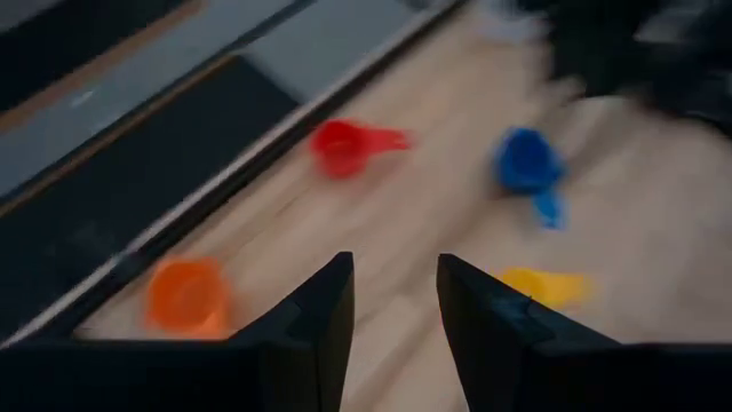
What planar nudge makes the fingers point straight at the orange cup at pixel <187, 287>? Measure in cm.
23.8 centimeters to the left; 19.4 centimeters down
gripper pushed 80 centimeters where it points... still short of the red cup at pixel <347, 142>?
no
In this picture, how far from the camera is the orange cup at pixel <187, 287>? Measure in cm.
about 46.1 centimeters
